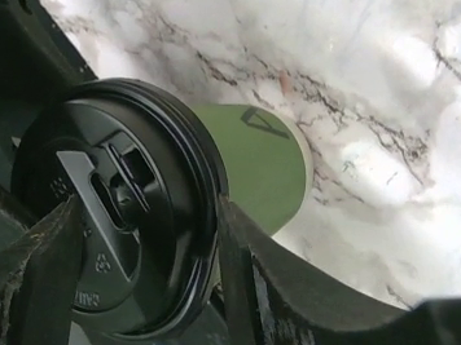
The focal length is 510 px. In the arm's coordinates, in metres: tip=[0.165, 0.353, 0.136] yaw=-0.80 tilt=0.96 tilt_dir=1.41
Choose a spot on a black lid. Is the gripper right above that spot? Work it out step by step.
Black lid: at (121, 145)
Where the gripper would land: (148, 211)
Offset right in the image: about -0.008 m
Offset up in the image: about 0.019 m
Image right, in the arm's axes = (cos(yaw), sin(yaw)) = (cos(-0.80), sin(-0.80)) = (0.697, -0.717)
Image up, in the arm's axes = (-sin(yaw), cos(yaw)) = (0.717, 0.697)
Move = offset right * image right + offset up * image up = -0.008 * (0.697, -0.717) + 0.019 * (0.717, 0.697) = (0.008, 0.019) m
Target = tip + move = (0.165, 0.353) + (0.008, 0.019) = (0.173, 0.372) m
Distance to move = sqrt(0.008^2 + 0.019^2) = 0.021 m
Lined up (within 0.02 m)? 0.021 >= 0.02, so no
